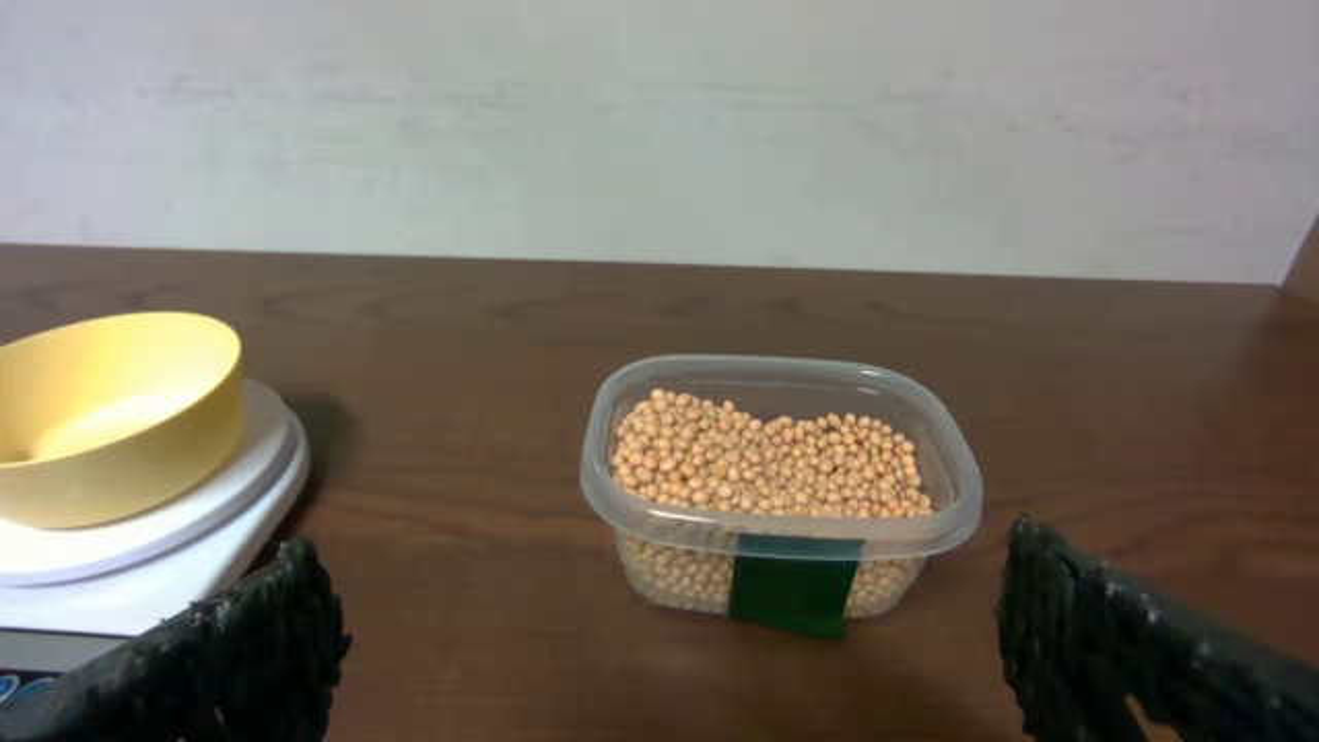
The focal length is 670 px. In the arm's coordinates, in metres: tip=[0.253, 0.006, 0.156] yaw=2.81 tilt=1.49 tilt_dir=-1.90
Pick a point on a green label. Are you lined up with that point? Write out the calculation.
Green label: at (794, 584)
Where the gripper would land, going straight down: below the picture
Offset right in the picture ~ 0.057 m
Offset up in the picture ~ 0.126 m
Picture right, in the arm's axes = (cos(yaw), sin(yaw)) = (cos(2.81), sin(2.81)) = (-0.946, 0.326)
Picture up, in the arm's axes = (-sin(yaw), cos(yaw)) = (-0.326, -0.946)
Move = offset right * picture right + offset up * picture up = 0.057 * (-0.946, 0.326) + 0.126 * (-0.326, -0.946) = (-0.095, -0.101) m
Goal = tip + move = (0.253, 0.006) + (-0.095, -0.101) = (0.158, -0.095) m
Distance to move = sqrt((-0.095)**2 + (-0.101)**2) = 0.139 m
Lined up (within 0.02 m)? 0.139 >= 0.02, so no
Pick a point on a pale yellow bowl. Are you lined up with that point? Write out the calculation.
Pale yellow bowl: at (110, 415)
Where the gripper would land, going straight down: below the picture
Offset right in the picture ~ -0.271 m
Offset up in the picture ~ 0.208 m
Picture right, in the arm's axes = (cos(yaw), sin(yaw)) = (cos(2.81), sin(2.81)) = (-0.946, 0.326)
Picture up, in the arm's axes = (-sin(yaw), cos(yaw)) = (-0.326, -0.946)
Move = offset right * picture right + offset up * picture up = -0.271 * (-0.946, 0.326) + 0.208 * (-0.326, -0.946) = (0.189, -0.285) m
Goal = tip + move = (0.253, 0.006) + (0.189, -0.285) = (0.442, -0.279) m
Distance to move = sqrt(0.189**2 + (-0.285)**2) = 0.342 m
Lined up (within 0.02 m)? 0.342 >= 0.02, so no
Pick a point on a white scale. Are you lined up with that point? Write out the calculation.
White scale: at (145, 545)
Where the gripper would land, going straight down: below the picture
Offset right in the picture ~ -0.213 m
Offset up in the picture ~ 0.140 m
Picture right, in the arm's axes = (cos(yaw), sin(yaw)) = (cos(2.81), sin(2.81)) = (-0.946, 0.326)
Picture up, in the arm's axes = (-sin(yaw), cos(yaw)) = (-0.326, -0.946)
Move = offset right * picture right + offset up * picture up = -0.213 * (-0.946, 0.326) + 0.140 * (-0.326, -0.946) = (0.156, -0.202) m
Goal = tip + move = (0.253, 0.006) + (0.156, -0.202) = (0.409, -0.196) m
Distance to move = sqrt(0.156**2 + (-0.202)**2) = 0.255 m
Lined up (within 0.02 m)? 0.255 >= 0.02, so no
